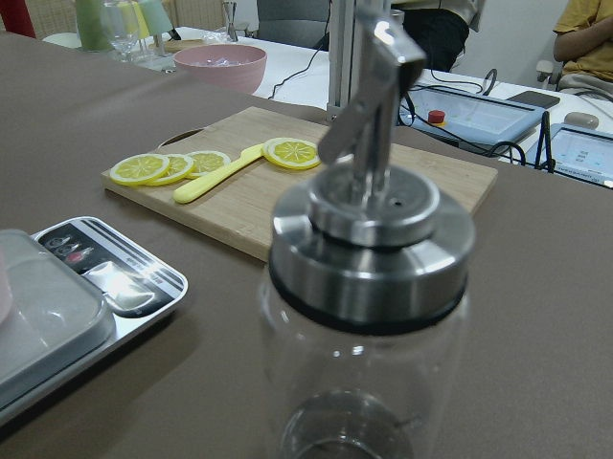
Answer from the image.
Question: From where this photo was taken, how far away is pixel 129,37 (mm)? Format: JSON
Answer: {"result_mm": 1017}

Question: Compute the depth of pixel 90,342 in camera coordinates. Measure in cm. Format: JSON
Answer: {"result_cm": 25.1}

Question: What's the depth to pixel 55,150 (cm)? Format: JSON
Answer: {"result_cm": 52.5}

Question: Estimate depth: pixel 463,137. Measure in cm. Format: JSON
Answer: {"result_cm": 74.5}

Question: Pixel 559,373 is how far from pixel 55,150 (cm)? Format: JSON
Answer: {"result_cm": 55.1}

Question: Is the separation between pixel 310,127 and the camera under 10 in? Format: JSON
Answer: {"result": false}

